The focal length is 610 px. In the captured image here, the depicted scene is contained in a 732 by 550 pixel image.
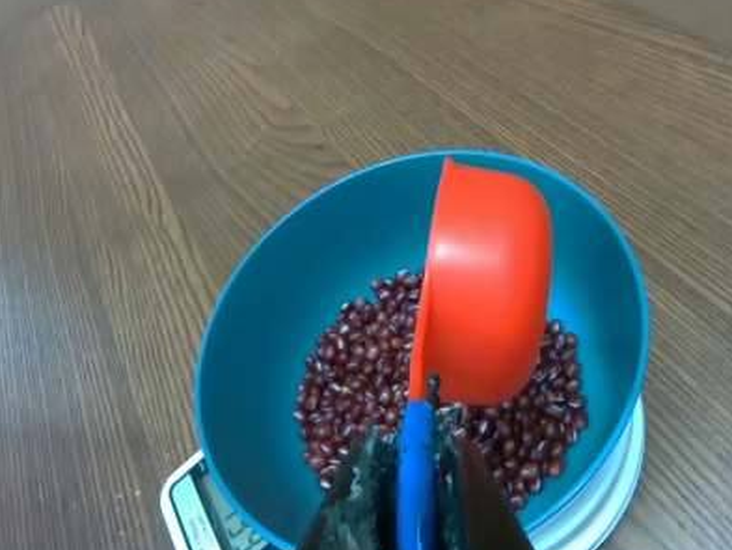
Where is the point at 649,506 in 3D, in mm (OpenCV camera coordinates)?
(120, 98, 248)

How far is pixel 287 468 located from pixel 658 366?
177mm

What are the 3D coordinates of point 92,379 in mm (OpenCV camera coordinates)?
(-168, 64, 399)

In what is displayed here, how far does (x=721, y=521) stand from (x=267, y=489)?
18.1 centimetres

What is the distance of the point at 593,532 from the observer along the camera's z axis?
23.1cm

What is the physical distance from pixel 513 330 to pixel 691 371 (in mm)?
181

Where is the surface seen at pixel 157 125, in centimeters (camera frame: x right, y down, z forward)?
(-18.2, -13.3, 55.4)

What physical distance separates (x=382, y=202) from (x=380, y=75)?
0.819 ft

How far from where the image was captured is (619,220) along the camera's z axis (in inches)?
13.12

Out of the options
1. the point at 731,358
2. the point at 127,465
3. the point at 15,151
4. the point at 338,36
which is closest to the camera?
the point at 731,358

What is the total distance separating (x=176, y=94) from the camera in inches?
22.63

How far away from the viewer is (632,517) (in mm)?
248

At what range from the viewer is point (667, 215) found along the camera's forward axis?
12.79 inches

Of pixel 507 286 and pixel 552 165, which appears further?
pixel 552 165

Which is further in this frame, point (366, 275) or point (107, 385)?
point (107, 385)

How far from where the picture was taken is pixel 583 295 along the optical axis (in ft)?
0.820

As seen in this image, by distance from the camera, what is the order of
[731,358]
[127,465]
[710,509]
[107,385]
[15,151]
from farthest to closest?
[15,151] > [107,385] > [127,465] > [731,358] > [710,509]

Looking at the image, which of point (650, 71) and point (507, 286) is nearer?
point (507, 286)

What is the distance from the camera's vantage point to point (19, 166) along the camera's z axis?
0.586 m

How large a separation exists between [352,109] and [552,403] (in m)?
0.312

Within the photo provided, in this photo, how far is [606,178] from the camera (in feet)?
1.162

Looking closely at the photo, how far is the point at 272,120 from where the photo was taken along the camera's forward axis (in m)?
0.501

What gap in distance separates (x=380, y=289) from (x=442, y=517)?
224 millimetres
